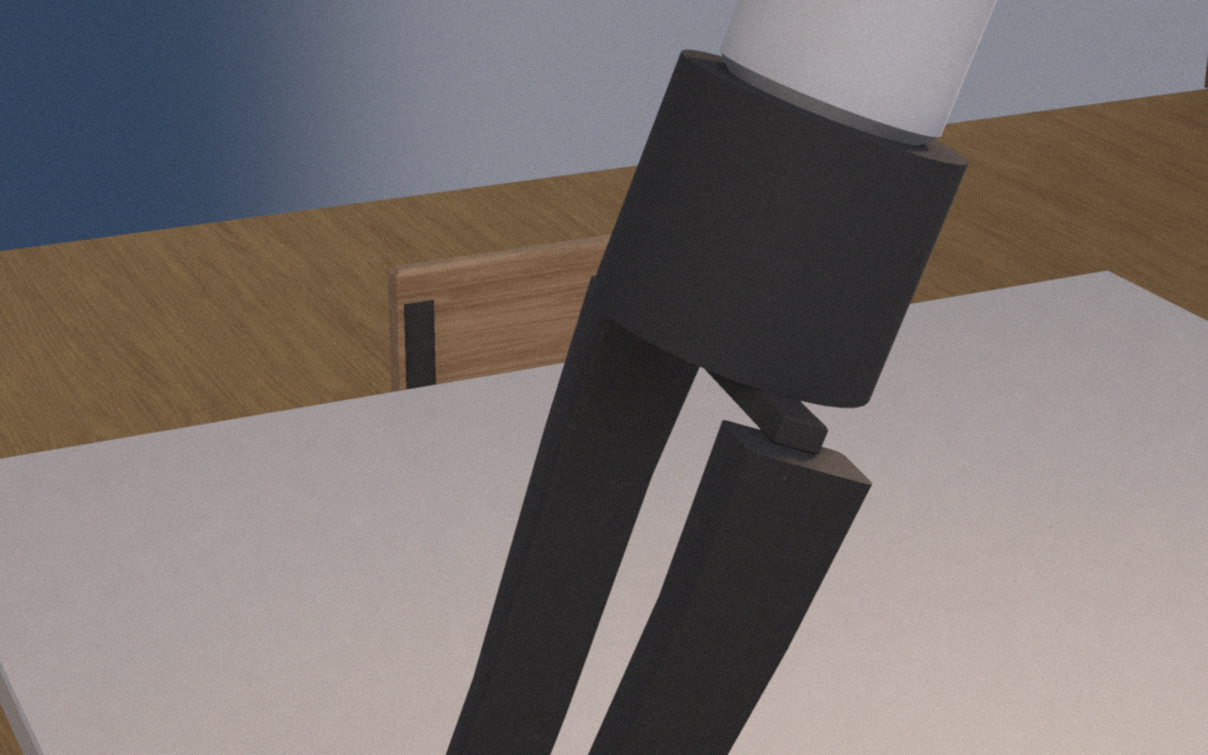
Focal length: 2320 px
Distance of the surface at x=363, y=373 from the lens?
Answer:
4.06 meters.
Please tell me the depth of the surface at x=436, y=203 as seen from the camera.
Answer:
4.95 meters.
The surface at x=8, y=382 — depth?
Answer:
4.01 meters.
